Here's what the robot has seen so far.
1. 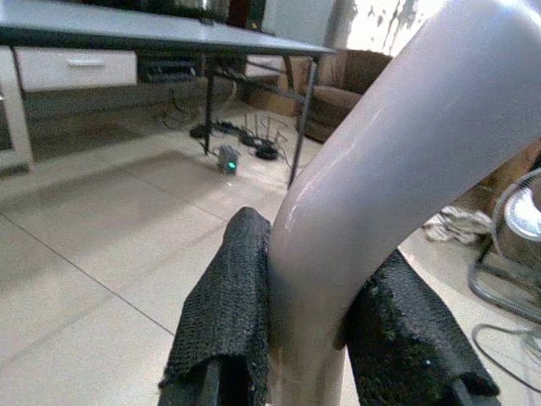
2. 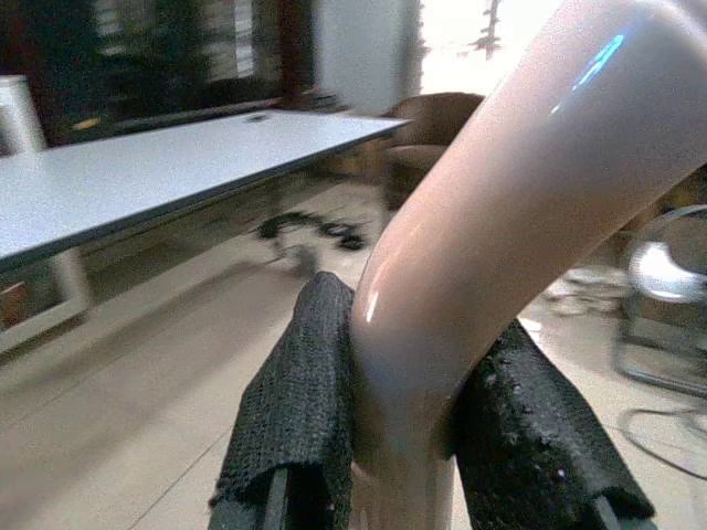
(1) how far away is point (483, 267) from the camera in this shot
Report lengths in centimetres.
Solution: 6.2
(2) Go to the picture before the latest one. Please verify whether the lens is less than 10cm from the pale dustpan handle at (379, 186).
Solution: yes
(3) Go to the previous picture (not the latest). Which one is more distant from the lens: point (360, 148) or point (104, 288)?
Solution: point (104, 288)
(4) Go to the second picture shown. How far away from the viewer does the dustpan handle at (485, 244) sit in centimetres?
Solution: 6.1
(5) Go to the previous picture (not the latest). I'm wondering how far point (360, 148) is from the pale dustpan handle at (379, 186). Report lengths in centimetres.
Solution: 0.8
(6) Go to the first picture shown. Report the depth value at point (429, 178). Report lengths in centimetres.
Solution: 5.8
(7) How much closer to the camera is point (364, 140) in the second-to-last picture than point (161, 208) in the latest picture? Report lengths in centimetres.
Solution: 70.5
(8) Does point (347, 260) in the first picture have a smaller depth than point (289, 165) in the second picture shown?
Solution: yes
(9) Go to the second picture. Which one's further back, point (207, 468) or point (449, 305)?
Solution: point (207, 468)
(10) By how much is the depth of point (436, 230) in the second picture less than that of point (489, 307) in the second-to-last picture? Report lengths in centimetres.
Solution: 99.2
